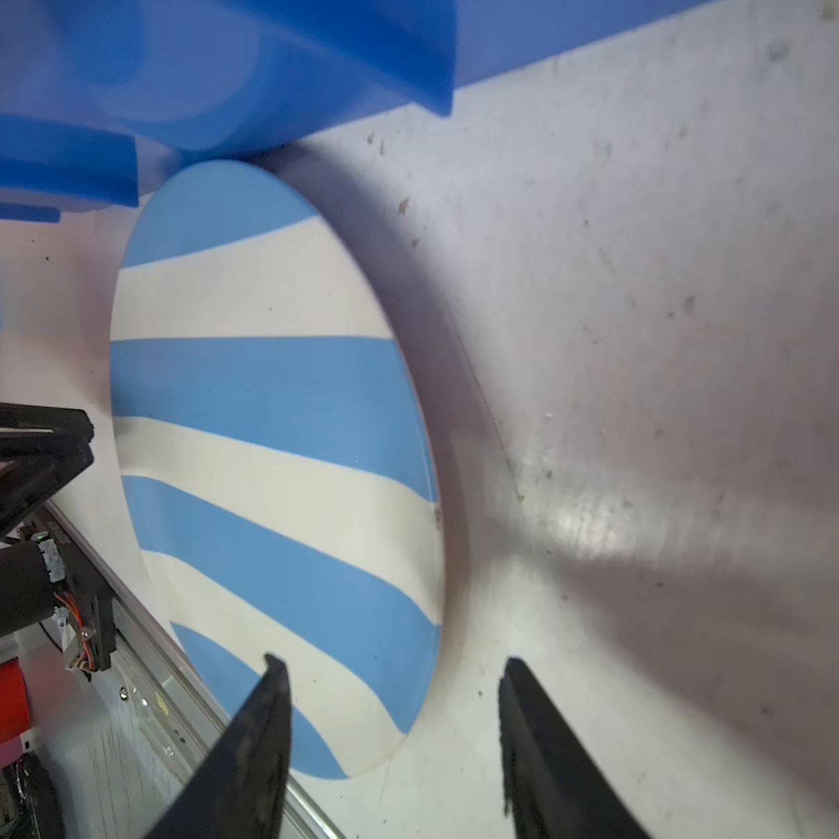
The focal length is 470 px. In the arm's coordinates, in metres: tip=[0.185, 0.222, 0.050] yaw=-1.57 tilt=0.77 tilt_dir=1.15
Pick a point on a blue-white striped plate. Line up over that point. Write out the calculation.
Blue-white striped plate: pixel (270, 435)
Where the gripper would land: (487, 603)
Error right in the image ≈ -0.074 m
Error up in the image ≈ 0.034 m
Image right, in the arm's axes = (cos(yaw), sin(yaw)) = (cos(-1.57), sin(-1.57)) = (0.001, -1.000)
Image up, in the arm's axes = (-sin(yaw), cos(yaw)) = (1.000, 0.001)
Move = error right × image right + error up × image up = -0.074 × (0.001, -1.000) + 0.034 × (1.000, 0.001) = (0.034, 0.074) m
Goal = tip + move = (0.185, 0.222) + (0.034, 0.074) = (0.219, 0.296) m
Distance to move = √(0.034² + 0.074²) = 0.081 m
Lined up before moving (within 0.02 m)? 0.081 ≥ 0.02, so no
